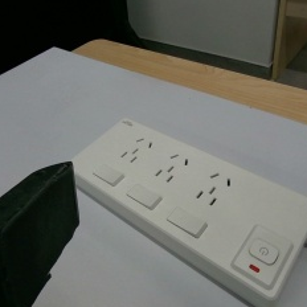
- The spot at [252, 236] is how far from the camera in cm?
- 19.6 cm
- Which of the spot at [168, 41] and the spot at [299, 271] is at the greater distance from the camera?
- the spot at [168, 41]
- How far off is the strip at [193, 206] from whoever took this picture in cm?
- 22.4 cm
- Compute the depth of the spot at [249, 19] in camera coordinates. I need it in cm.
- 129.5 cm
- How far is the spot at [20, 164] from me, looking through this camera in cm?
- 33.7 cm
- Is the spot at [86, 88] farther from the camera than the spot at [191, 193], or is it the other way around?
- the spot at [86, 88]
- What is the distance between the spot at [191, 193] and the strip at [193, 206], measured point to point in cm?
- 1.3 cm
